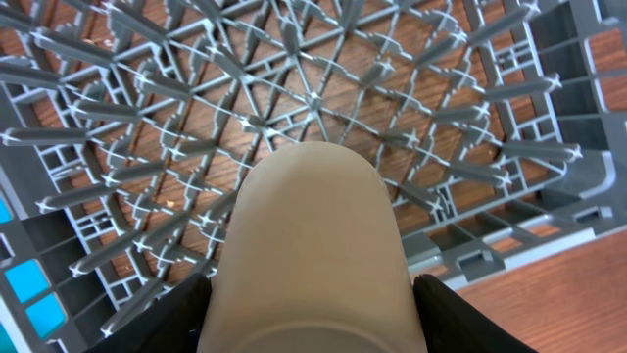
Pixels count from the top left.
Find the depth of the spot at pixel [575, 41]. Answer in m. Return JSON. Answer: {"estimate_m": 0.240}
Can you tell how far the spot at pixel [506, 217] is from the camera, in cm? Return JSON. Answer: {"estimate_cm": 28.2}
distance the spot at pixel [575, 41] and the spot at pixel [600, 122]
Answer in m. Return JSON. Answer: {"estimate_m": 0.065}
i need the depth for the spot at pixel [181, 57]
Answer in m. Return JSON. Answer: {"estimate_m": 0.291}
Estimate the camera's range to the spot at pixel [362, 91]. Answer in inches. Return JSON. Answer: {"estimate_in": 11.3}
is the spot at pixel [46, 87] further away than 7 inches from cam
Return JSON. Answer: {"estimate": true}
